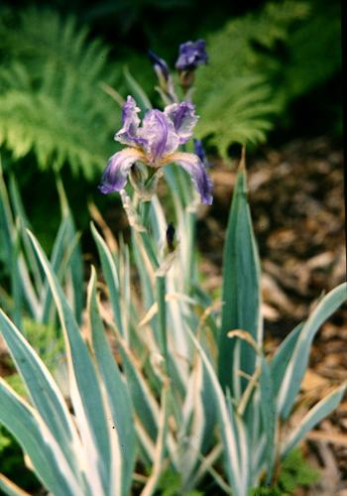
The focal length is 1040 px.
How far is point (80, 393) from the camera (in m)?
1.026
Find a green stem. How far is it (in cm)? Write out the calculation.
Location: (158, 281)
Opposite edges: (144, 201), (168, 370)
Size in the image = sqrt((168 - 144)^2 + (370 - 201)^2) = 171 px
Actual size ≈ 16.7 cm
Depth = focal length * actual size / size in the image = 1040 * 16.7 / 171 = 101.6 cm
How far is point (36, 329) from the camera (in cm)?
120.1
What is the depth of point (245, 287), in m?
1.095
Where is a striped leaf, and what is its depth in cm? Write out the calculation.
Location: (240, 292)
Opposite edges: (236, 395), (242, 161)
Size in the image = sqrt((242 - 236)^2 + (395 - 161)^2) = 234 px
Actual size ≈ 24.9 cm
Depth = focal length * actual size / size in the image = 1040 * 24.9 / 234 = 110.7 cm
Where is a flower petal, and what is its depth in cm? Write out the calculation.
Location: (194, 174)
Opposite edges: (178, 153), (212, 200)
Size in the image = sqrt((212 - 178)^2 + (200 - 153)^2) = 58 px
Actual size ≈ 5.3 cm
Depth = focal length * actual size / size in the image = 1040 * 5.3 / 58 = 95.0 cm
